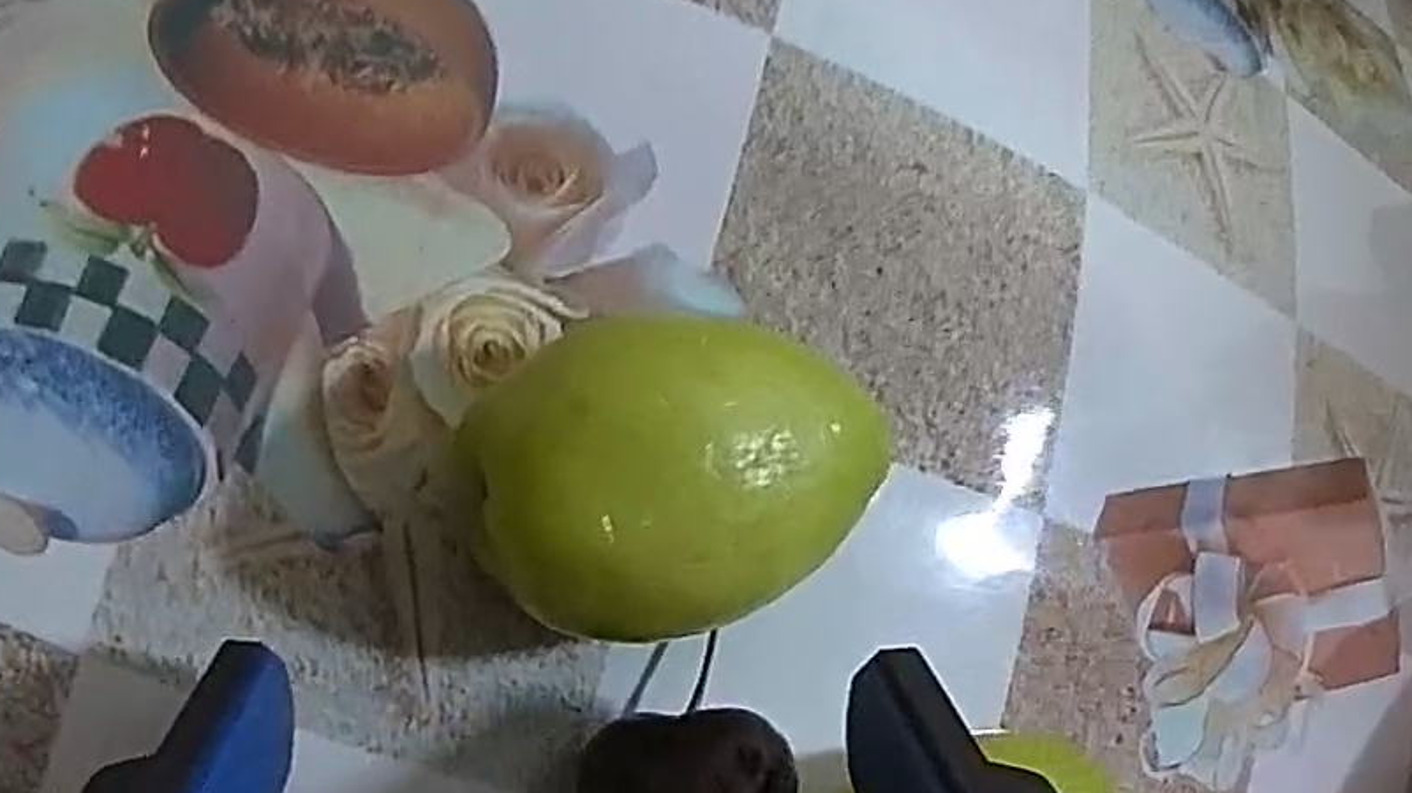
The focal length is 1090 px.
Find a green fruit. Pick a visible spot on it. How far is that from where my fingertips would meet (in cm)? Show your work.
Where the fingertips would meet: at (557, 656), depth ≈ 13.1 cm
Green fruit: at (674, 473), depth ≈ 11.7 cm
Ahead = object depth - fingertip depth = 11.7 - 13.1 = -1.4 cm
Right of the fingertips ≈ 1.3 cm
Down from the fingertips ≈ -2.4 cm
Distance = √(ahead² + right² + down²) = √((-1.4)² + 1.3² + (-2.4)²) = 3.1 cm
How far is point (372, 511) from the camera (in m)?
0.140
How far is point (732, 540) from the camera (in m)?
0.119
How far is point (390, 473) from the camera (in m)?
0.142
